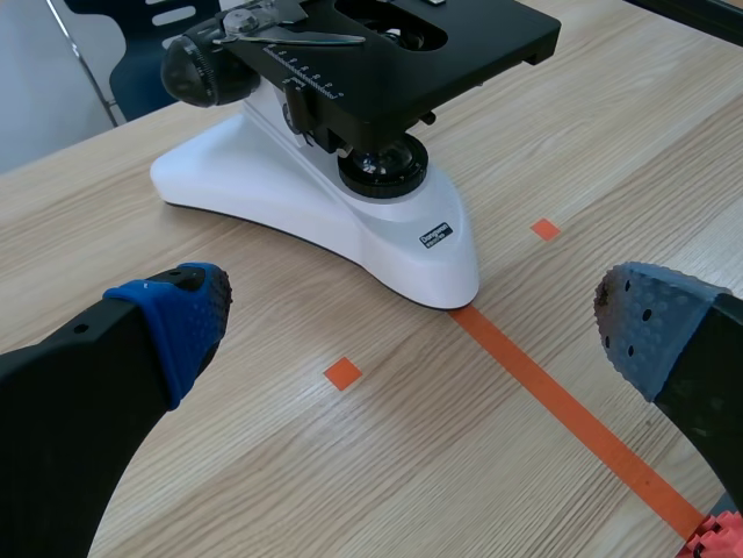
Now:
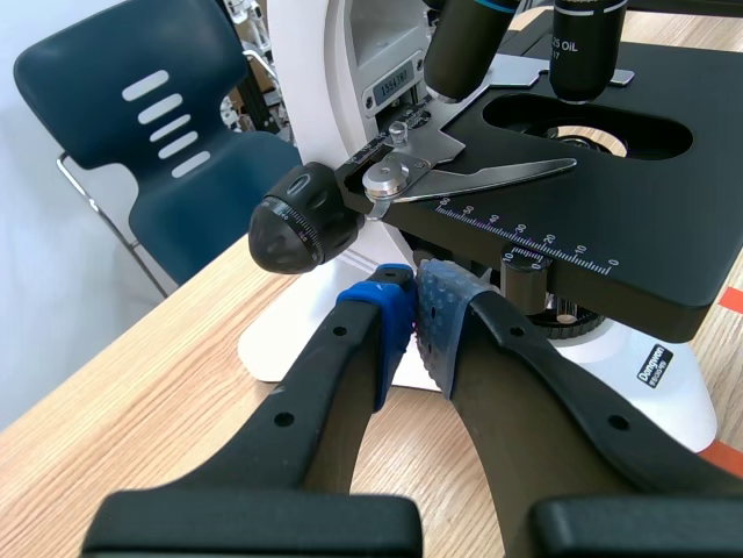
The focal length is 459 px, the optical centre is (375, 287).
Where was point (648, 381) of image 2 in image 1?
[425, 243]
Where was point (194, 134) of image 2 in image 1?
[192, 9]
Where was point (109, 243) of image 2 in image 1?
[88, 96]
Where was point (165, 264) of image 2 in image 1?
hidden
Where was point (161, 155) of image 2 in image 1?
[155, 21]
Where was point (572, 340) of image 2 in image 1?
[385, 200]
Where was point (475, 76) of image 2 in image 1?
out of view
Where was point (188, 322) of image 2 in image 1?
[123, 151]
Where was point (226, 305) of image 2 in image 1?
[159, 145]
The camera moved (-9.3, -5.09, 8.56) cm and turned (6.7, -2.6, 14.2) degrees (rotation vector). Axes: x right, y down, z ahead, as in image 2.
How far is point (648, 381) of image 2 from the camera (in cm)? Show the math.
Match in image 1: (425, 243)
Lens distortion: small
With the camera's turn undone = (425, 243) rotated by (-6.7, 2.6, -14.2) degrees = (440, 283)
Shift in x = 440 − 648 = -208 px
Pixels from centre = 440 − 375 = 65 px
Depth = (focal length × move right − pixels from centre × move ahead) ÷ shift = (459 × (-9.3) − 65 × 8.56) ÷ (-208) = (-4268.7 − 556.4) ÷ (-208) = -4825.1 ÷ (-208) = 23.2 cm
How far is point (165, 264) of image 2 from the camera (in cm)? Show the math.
Match in image 1: hidden, so can't triangulate
Estimated depth ≈ 102.6 cm
